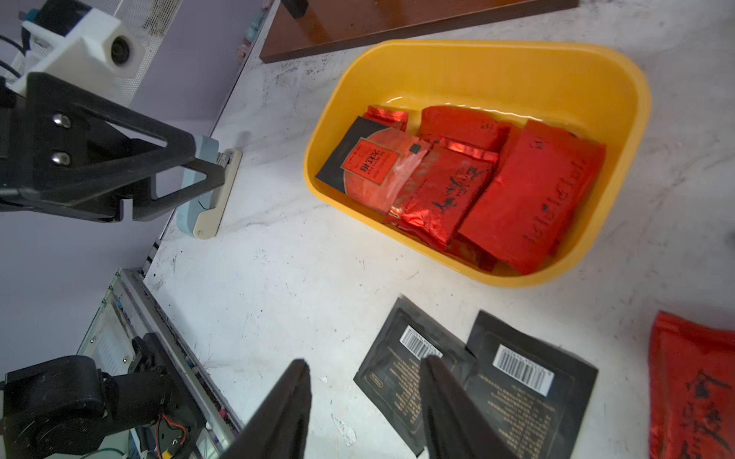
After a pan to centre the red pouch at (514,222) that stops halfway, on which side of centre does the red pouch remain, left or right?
right
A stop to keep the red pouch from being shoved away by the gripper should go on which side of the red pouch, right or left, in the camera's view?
right
